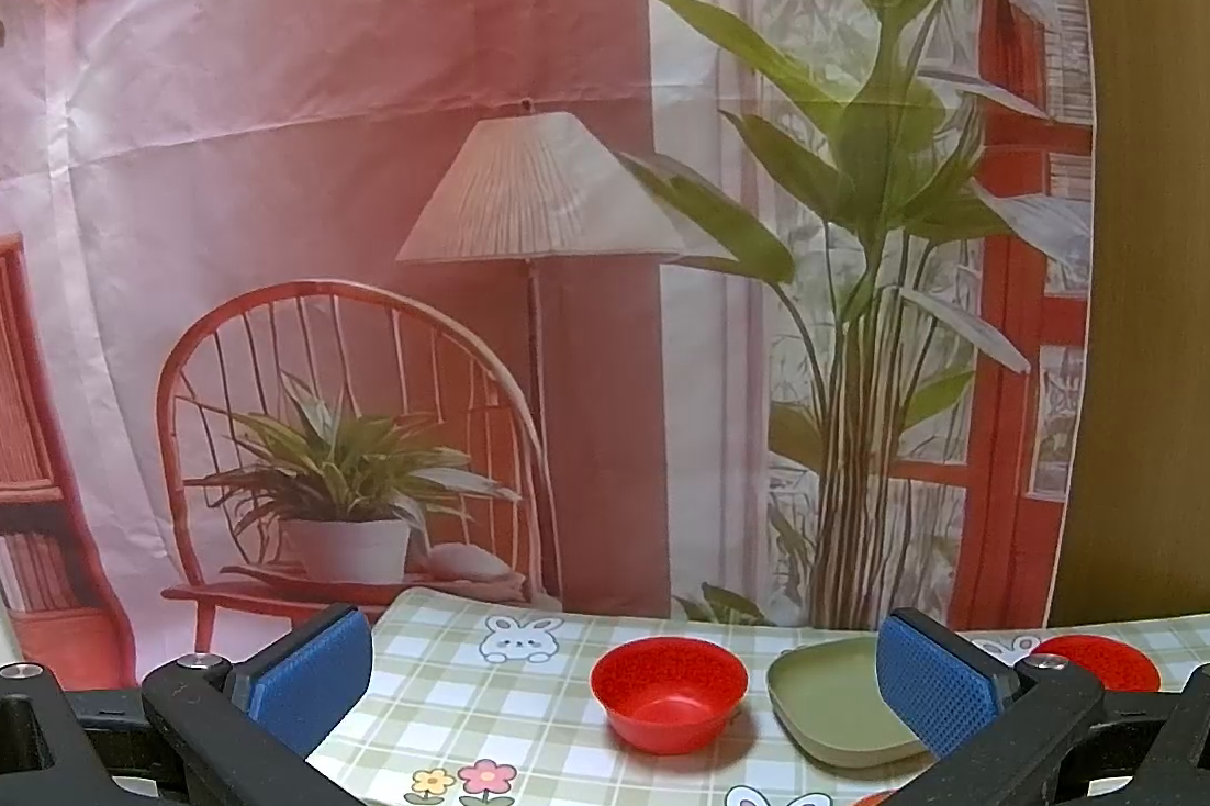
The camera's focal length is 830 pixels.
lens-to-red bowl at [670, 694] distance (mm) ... 599
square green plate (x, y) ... [829, 705]
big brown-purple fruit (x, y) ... no big brown-purple fruit in view
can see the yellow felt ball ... no
